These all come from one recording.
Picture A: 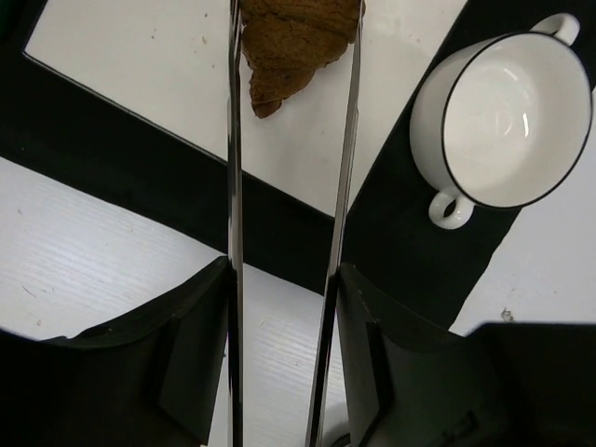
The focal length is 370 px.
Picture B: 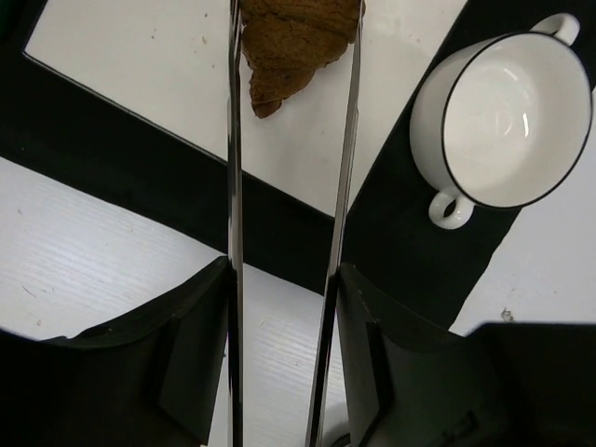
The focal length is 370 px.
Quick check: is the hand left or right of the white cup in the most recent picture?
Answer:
Left.
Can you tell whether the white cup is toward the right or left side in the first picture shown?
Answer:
Right.
